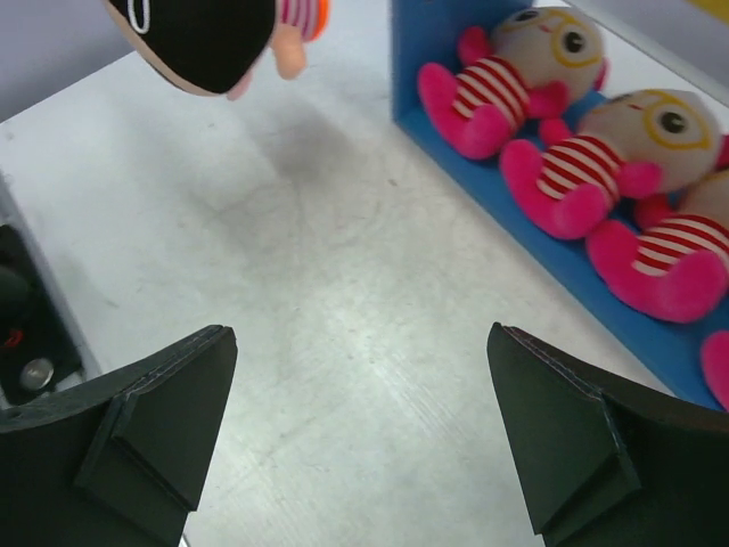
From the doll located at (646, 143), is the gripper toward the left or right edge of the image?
Left.
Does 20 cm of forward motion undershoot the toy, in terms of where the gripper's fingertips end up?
Yes.
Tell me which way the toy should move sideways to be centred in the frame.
Left.
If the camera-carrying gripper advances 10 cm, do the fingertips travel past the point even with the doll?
No.
